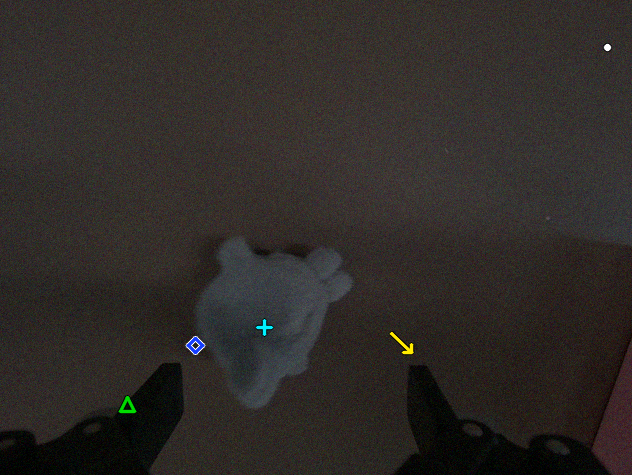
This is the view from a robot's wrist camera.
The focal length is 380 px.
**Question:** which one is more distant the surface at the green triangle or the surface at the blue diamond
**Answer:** surface at the blue diamond

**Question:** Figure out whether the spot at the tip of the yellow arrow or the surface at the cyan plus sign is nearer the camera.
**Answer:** surface at the cyan plus sign

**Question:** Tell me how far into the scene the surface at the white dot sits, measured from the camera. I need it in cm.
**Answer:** 35

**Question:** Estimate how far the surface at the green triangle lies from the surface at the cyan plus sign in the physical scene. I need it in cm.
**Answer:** 12

